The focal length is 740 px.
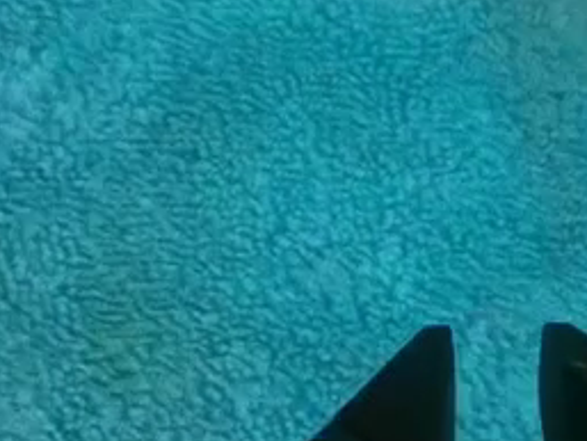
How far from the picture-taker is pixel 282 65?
0.14 metres

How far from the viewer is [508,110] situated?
140 mm

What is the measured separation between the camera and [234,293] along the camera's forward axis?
136mm

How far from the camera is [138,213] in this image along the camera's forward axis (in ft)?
0.46

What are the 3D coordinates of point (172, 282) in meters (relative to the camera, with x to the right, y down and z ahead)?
(-0.021, 0.011, 0.137)

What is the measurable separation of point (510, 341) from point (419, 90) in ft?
0.17

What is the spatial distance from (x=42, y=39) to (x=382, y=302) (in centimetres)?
7.9

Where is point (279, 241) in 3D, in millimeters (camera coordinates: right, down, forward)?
(-2, 4, 138)

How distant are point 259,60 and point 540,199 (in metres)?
0.06

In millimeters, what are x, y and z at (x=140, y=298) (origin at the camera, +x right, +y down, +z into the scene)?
(-26, 14, 136)

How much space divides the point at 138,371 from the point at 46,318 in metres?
0.02

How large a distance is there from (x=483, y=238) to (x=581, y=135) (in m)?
0.03

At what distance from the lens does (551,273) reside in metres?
0.13

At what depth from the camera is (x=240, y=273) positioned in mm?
137

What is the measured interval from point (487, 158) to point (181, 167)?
0.06 metres

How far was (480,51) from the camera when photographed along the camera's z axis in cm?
14.2

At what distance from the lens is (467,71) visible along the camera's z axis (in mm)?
141

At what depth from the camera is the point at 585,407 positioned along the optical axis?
0.252 feet
